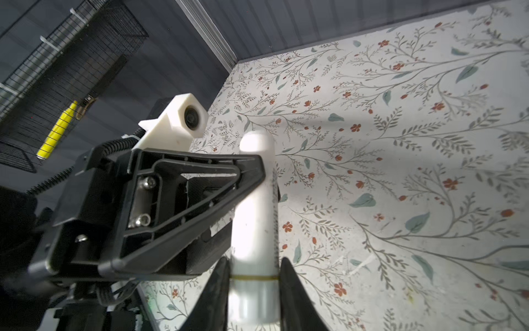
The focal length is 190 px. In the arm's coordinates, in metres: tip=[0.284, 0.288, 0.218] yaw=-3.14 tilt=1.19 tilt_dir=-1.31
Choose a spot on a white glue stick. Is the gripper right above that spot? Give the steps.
White glue stick: at (254, 307)
Where the gripper would land: (252, 267)
Offset right in the image ≈ 0.005 m
Offset up in the image ≈ -0.016 m
Image right, in the arm's axes = (cos(yaw), sin(yaw)) = (cos(-3.14), sin(-3.14)) = (-1.000, -0.002)
Image up, in the arm's axes = (-sin(yaw), cos(yaw)) = (0.002, -1.000)
Move = offset right × image right + offset up × image up = 0.005 × (-1.000, -0.002) + (-0.016) × (0.002, -1.000) = (-0.005, 0.016) m
Target = tip + move = (0.284, 0.288) + (-0.005, 0.016) = (0.279, 0.304) m
Distance to move = √((-0.005)² + 0.016²) = 0.017 m
Lined up (within 0.02 m)? 0.017 < 0.02, so yes
